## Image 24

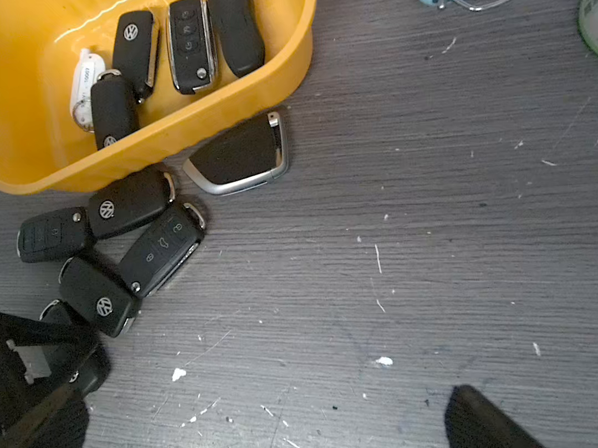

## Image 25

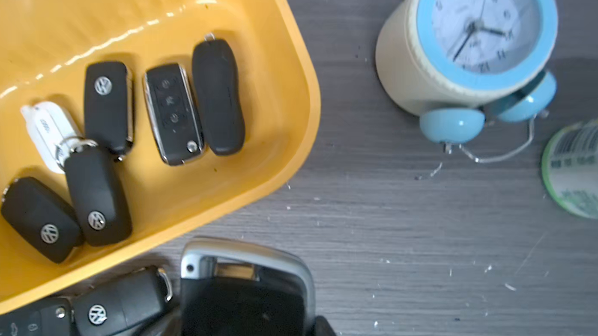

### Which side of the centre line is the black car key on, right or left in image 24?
Left

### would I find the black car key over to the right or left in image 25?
Left

